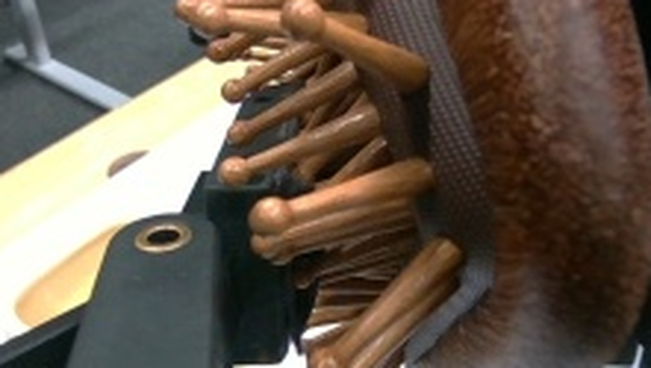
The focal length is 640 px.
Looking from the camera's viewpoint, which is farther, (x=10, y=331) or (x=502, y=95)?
(x=10, y=331)

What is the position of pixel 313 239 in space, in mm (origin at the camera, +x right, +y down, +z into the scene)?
(-1, 7, 84)

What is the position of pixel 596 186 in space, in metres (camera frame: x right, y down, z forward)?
(0.026, 0.000, 0.060)

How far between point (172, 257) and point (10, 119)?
1.84 metres

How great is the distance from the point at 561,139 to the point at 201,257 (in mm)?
43

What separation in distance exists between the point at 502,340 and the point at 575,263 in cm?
1.4

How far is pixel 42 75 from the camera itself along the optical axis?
1.85 meters

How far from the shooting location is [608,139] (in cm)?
5.9

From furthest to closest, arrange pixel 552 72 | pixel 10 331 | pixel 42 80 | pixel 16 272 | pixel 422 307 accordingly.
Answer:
1. pixel 42 80
2. pixel 16 272
3. pixel 10 331
4. pixel 422 307
5. pixel 552 72

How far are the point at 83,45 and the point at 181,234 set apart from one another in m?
2.09

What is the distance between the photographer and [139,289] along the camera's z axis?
72 millimetres

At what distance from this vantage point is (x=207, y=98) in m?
0.64

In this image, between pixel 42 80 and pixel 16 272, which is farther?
pixel 42 80

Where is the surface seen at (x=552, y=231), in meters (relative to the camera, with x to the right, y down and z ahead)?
(0.023, 0.005, 0.063)

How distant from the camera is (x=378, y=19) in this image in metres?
0.08

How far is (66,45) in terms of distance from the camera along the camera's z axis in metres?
1.99

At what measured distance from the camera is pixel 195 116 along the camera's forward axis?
611mm

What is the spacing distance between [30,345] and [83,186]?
0.48 m

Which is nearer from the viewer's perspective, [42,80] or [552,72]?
[552,72]

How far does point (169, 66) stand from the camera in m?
1.91

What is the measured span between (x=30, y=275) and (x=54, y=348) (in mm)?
399

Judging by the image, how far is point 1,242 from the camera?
0.48 metres

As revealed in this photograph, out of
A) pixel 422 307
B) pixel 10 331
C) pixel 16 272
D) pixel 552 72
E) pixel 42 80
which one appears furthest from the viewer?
pixel 42 80
